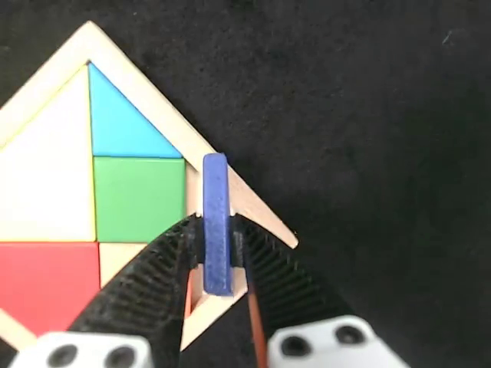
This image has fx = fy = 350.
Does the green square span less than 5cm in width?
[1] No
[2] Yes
[2] Yes
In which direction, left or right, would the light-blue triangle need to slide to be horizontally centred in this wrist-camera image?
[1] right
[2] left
[1] right
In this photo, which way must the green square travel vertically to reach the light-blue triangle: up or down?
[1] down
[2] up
[2] up
